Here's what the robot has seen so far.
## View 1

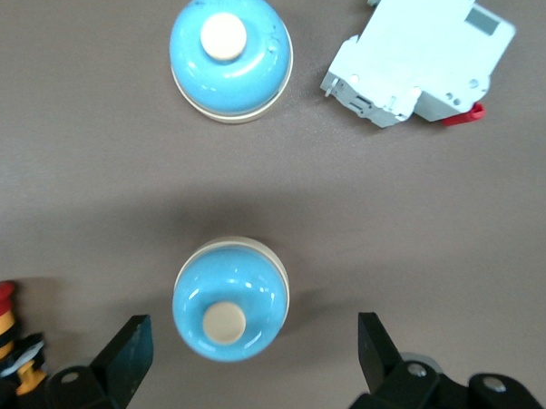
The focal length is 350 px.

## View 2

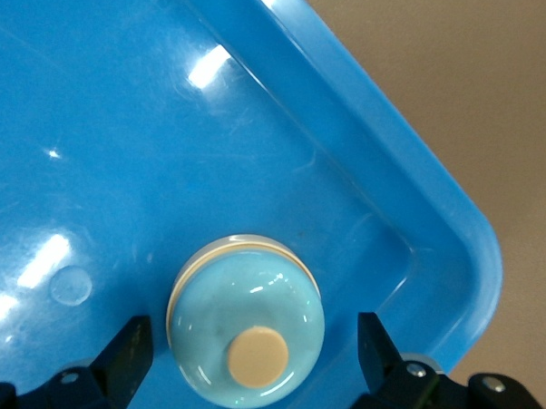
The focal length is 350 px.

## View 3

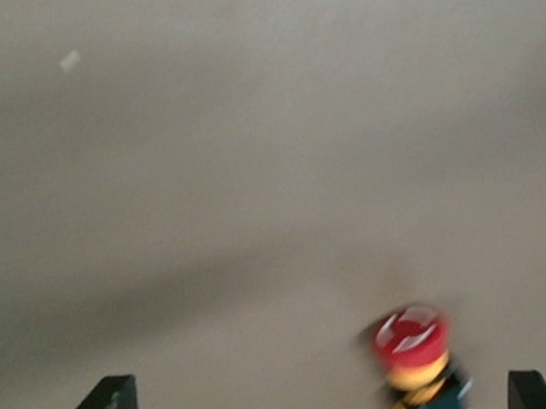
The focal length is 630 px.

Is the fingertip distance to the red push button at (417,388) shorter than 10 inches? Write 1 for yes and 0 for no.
1
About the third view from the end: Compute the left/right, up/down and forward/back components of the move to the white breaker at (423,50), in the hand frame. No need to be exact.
I'd say 3 inches to the right, 5 inches up and 0 inches forward.
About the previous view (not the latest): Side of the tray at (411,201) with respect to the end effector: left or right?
Pretty sure it's right.
